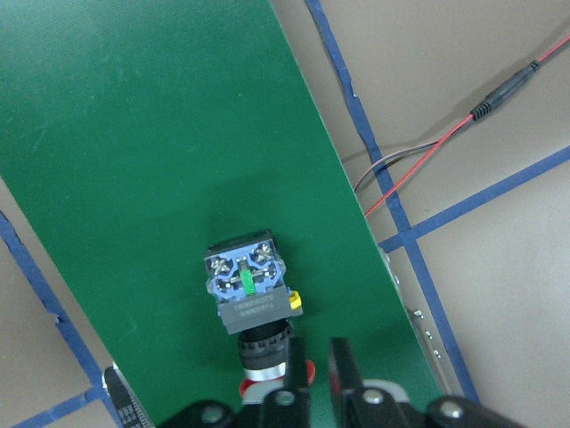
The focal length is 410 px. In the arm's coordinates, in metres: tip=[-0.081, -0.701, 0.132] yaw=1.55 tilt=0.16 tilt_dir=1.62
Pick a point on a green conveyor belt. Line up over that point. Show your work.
Green conveyor belt: pixel (165, 135)
Where the gripper would land: (298, 325)
Gap right in the picture ≈ -0.060 m
Gap up in the picture ≈ 0.092 m
Picture right, in the arm's axes = (cos(yaw), sin(yaw)) = (cos(1.55), sin(1.55)) = (0.021, 1.000)
Picture up, in the arm's axes = (-sin(yaw), cos(yaw)) = (-1.000, 0.021)
Move = gap right · picture right + gap up · picture up = -0.060 · (0.021, 1.000) + 0.092 · (-1.000, 0.021) = (-0.093, -0.058) m
Target = tip + move = (-0.081, -0.701) + (-0.093, -0.058) = (-0.174, -0.759) m
Length of the move = √((-0.093)² + (-0.058)²) = 0.110 m
Lined up before moving (within 0.02 m)? 0.110 ≥ 0.02, so no
